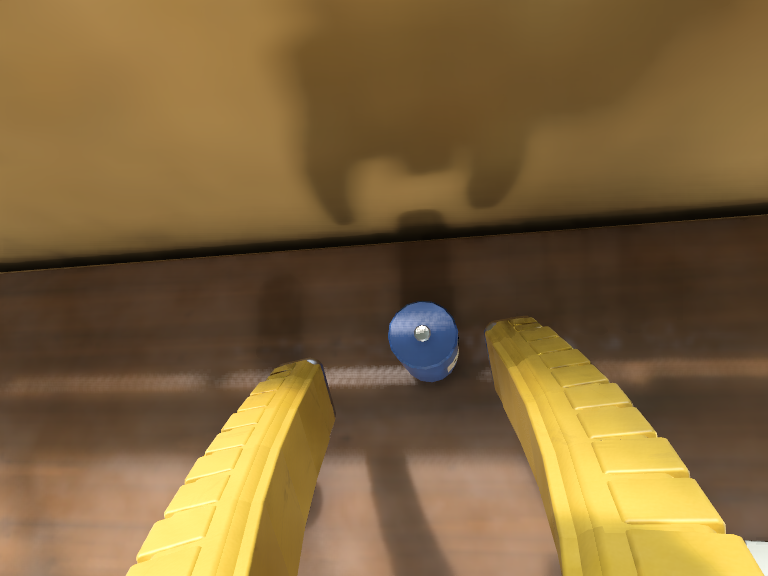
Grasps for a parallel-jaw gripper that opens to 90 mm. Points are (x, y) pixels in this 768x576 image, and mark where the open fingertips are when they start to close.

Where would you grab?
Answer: [[377, 362], [476, 329]]

